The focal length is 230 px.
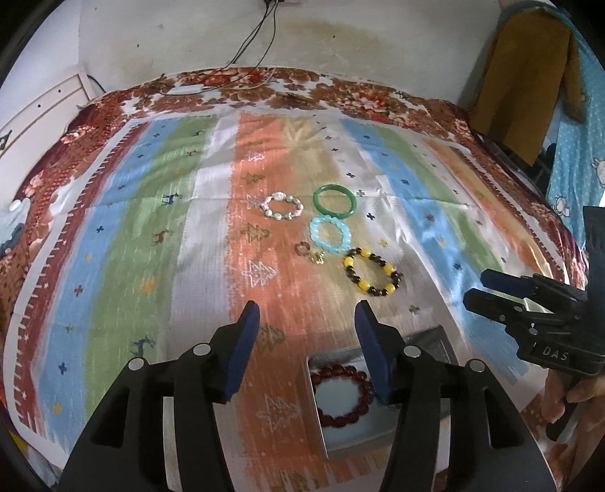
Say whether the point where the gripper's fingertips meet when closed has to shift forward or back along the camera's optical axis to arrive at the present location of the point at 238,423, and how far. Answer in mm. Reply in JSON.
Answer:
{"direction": "forward", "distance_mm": 34}

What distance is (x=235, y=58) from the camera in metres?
0.713

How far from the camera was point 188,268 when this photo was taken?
26.4 centimetres

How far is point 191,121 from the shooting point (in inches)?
20.68

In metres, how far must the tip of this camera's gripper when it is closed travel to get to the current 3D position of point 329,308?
0.144

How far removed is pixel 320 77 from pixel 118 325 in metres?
1.059

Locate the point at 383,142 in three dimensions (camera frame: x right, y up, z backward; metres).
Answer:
(0.231, 0.321, -0.617)

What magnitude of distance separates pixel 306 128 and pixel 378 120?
1.145 feet

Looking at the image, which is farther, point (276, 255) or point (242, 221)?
point (242, 221)

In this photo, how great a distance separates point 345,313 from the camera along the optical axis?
0.266 metres

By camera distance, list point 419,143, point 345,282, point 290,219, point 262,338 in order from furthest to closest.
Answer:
point 419,143 → point 290,219 → point 345,282 → point 262,338

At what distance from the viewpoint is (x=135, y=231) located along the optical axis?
0.283 metres

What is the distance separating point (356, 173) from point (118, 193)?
0.481m

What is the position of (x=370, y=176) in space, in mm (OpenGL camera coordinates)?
(134, 153, -457)

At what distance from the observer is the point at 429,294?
0.971 ft

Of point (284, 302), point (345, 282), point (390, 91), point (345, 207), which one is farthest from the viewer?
point (390, 91)

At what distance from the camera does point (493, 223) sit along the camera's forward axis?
47.6 centimetres

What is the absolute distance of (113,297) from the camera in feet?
0.702

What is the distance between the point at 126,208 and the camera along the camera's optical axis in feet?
1.003

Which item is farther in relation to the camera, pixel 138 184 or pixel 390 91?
pixel 390 91

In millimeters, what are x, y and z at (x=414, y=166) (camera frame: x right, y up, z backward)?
(294, 227, -556)

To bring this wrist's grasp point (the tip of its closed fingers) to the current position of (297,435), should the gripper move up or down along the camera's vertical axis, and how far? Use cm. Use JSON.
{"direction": "down", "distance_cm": 14.0}

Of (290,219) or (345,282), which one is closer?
(345,282)

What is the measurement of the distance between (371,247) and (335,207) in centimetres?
9.2

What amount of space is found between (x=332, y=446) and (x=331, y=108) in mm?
888

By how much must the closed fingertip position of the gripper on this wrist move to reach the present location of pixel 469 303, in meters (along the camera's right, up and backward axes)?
(0.124, -0.006, -0.011)

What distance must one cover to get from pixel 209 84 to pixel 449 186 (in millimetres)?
925
